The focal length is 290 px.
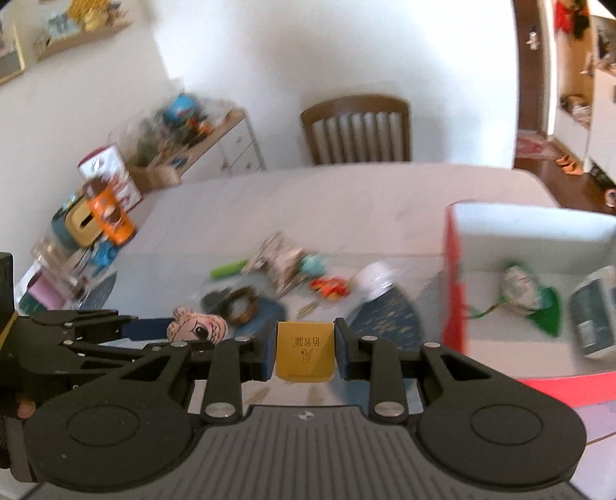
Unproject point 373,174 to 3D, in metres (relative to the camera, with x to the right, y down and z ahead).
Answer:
(0.147, -0.181, 0.596)

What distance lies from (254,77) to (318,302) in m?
1.169

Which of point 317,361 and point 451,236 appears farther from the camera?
point 451,236

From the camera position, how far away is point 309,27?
907 mm

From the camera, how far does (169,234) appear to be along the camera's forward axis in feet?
2.049

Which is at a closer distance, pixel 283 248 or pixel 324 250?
pixel 283 248

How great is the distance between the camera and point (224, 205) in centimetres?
65.2

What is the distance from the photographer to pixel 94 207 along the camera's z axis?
1.856 ft

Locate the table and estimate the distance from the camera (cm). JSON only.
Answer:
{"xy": [347, 192], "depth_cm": 56.4}

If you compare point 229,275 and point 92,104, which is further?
point 92,104

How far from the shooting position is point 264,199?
622mm

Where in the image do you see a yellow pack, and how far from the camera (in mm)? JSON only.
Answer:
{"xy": [304, 356], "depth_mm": 121}

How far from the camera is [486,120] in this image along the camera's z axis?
1.005 m

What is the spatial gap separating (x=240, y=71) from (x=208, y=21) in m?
0.313

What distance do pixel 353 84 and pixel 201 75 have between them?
725 millimetres

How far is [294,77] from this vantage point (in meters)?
1.090

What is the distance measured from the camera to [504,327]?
28.2 centimetres

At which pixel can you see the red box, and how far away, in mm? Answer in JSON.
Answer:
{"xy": [454, 277], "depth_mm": 255}

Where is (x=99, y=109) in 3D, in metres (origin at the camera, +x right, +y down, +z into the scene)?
(-0.789, -0.568, 0.787)

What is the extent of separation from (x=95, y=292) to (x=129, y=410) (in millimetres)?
664

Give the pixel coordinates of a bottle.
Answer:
(595, 312)

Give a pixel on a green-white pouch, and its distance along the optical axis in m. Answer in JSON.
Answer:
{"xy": [528, 292], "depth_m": 0.265}
